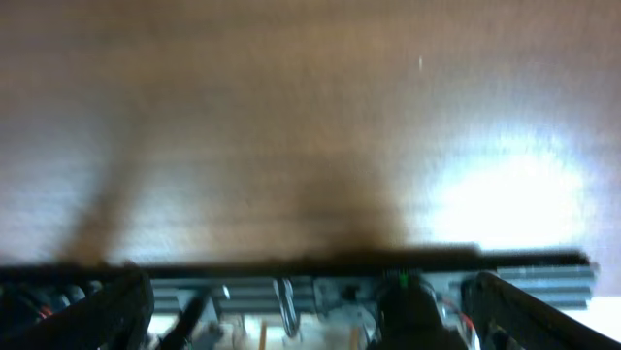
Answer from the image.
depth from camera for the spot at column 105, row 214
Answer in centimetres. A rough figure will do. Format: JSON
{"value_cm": 39}
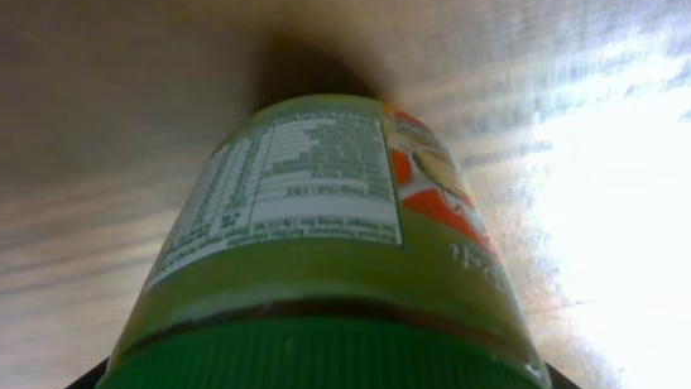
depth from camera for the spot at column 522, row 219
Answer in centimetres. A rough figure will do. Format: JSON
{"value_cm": 13}
